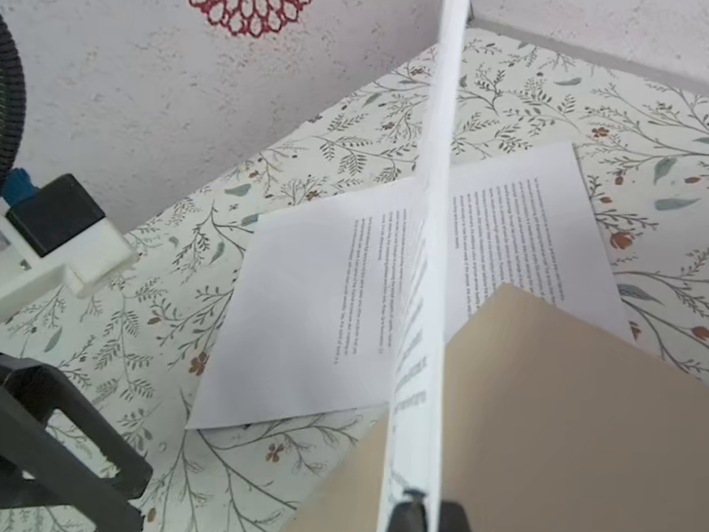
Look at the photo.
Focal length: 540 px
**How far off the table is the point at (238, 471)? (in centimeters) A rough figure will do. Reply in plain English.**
It's 0 centimetres up.

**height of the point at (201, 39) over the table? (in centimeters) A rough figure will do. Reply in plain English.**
It's 10 centimetres up.

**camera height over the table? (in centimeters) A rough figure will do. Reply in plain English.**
The camera is at 29 centimetres.

